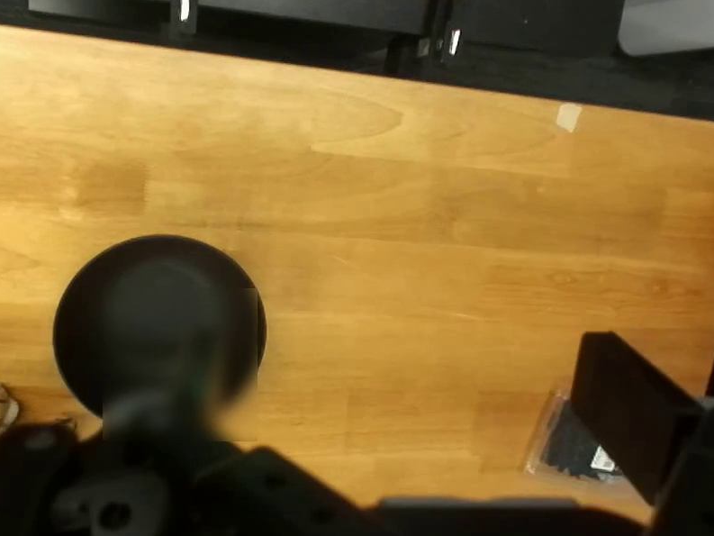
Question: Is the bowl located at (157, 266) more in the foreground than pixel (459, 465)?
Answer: Yes

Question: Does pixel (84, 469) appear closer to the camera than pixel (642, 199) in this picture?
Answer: Yes

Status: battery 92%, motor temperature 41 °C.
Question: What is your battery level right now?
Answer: My battery is at 92%.

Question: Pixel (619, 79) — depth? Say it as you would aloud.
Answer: One hundred fifty-five centimetres

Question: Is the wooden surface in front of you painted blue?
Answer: No, it's light brown wood.

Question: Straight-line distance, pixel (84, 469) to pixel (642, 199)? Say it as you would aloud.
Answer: Seventy-one centimetres

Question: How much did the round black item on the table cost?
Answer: I can't tell from the photo.

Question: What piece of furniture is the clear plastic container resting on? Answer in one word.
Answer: Table

